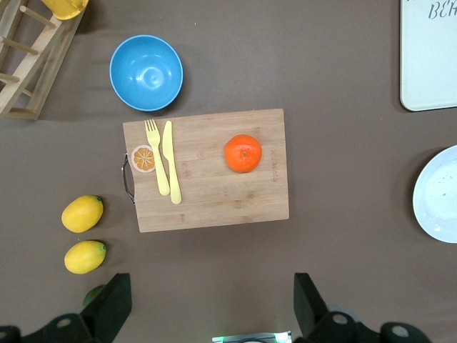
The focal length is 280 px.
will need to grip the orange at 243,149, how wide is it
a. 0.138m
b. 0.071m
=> b.
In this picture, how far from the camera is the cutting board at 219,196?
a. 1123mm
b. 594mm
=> b.
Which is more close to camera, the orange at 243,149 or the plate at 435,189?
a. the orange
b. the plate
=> a.
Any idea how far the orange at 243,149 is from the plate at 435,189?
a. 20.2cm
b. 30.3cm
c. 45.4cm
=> c.
